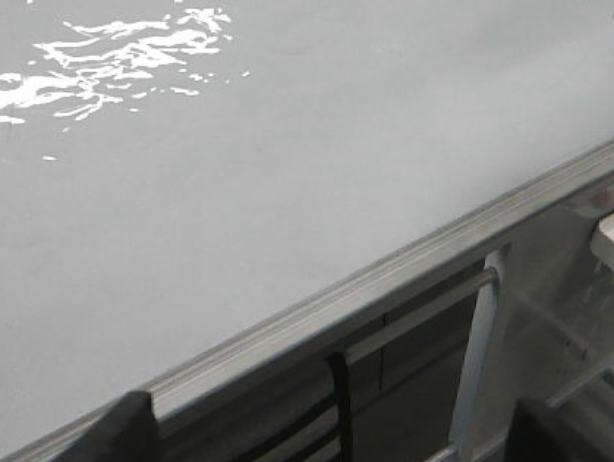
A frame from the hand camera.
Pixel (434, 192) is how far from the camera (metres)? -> 0.382 metres
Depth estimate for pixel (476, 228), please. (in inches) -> 15.5 inches
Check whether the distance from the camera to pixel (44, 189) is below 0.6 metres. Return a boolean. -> true
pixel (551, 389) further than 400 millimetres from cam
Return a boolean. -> true
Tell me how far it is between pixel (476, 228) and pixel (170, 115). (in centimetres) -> 17.8 centimetres
